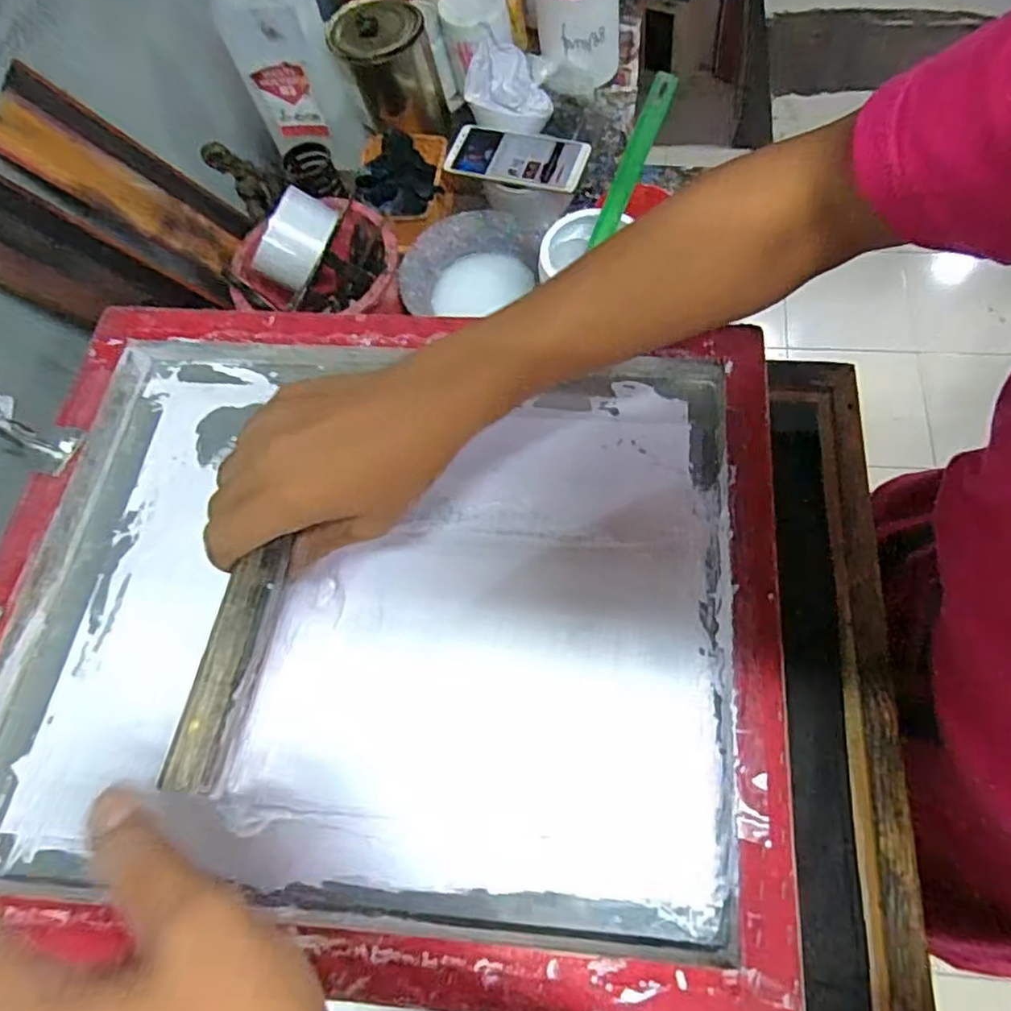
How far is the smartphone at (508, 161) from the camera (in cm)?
73.6
